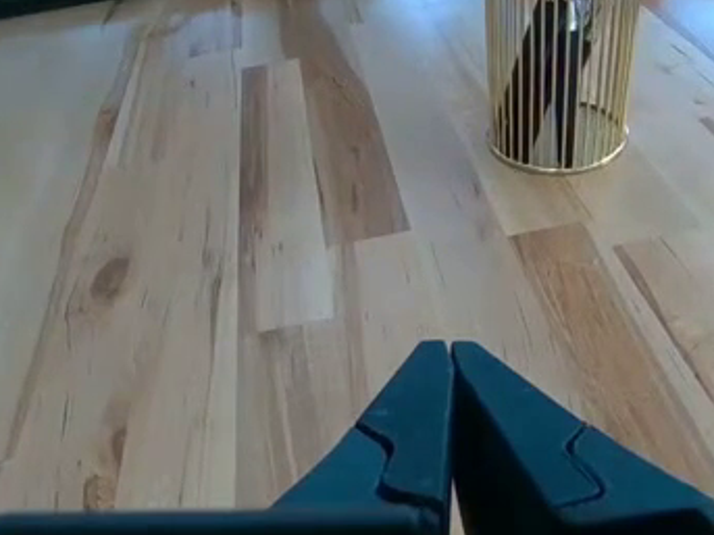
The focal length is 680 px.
* **the surface at [558, 338] z-depth:** 27.1 centimetres
* **the surface at [209, 194]/the surface at [421, 461] closer to camera:** the surface at [421, 461]
* **camera depth of the surface at [190, 182]:** 40.0 centimetres
* **range to the surface at [21, 402]:** 28.9 centimetres
* **sensor-to-surface at [671, 388] distance:** 24.5 centimetres
* **depth at the surface at [411, 483]:** 6.2 centimetres
